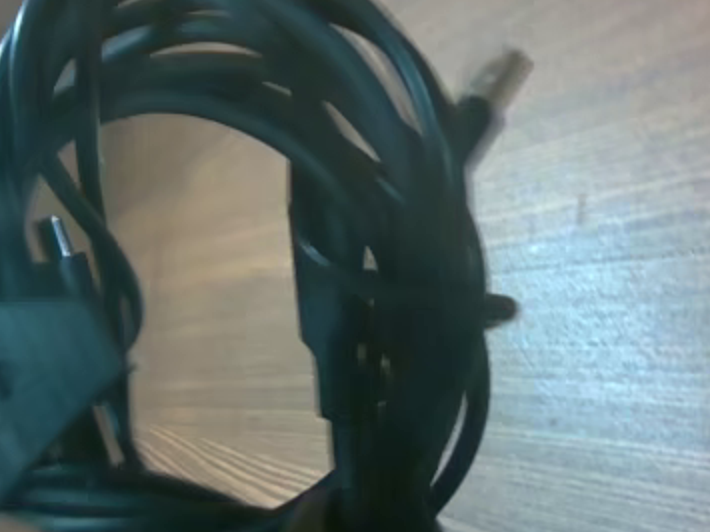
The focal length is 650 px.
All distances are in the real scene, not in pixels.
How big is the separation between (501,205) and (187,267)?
1.156 ft

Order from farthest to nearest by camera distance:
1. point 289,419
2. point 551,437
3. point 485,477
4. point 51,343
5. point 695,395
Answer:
1. point 289,419
2. point 485,477
3. point 551,437
4. point 695,395
5. point 51,343

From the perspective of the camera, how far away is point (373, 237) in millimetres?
120

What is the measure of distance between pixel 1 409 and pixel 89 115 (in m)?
0.056

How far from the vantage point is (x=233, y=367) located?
466mm

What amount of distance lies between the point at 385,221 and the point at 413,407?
0.035m

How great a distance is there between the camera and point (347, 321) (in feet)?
0.396

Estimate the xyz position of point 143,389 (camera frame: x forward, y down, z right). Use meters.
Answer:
(0.605, 0.115, -0.198)

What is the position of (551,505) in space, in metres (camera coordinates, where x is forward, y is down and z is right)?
(0.240, 0.090, 0.074)

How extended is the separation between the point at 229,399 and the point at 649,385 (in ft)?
1.035

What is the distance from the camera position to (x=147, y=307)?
2.091ft

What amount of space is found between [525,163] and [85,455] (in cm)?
22.3

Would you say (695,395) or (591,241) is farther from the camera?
(591,241)

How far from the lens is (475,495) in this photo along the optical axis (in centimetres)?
27.0

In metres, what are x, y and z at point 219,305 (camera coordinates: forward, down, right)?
(0.503, 0.030, -0.105)

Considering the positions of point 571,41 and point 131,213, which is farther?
point 131,213

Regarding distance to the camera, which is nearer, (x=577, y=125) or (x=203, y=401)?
(x=577, y=125)

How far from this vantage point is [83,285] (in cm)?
10.8

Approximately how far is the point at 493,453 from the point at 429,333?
166 mm

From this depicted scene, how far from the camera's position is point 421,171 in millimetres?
120

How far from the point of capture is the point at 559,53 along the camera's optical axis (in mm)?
276

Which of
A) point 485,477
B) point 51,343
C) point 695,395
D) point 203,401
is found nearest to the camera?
point 51,343

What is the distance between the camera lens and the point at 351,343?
12.1 cm
